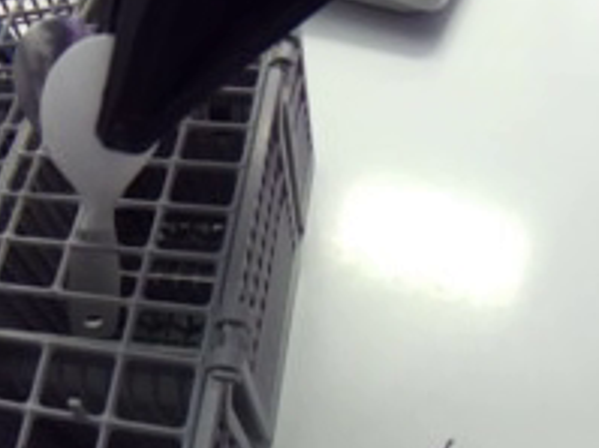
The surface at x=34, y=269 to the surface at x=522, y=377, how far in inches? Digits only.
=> 7.7
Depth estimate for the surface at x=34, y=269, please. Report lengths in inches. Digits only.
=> 6.8
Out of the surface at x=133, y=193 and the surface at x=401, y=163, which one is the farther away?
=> surface at x=401, y=163
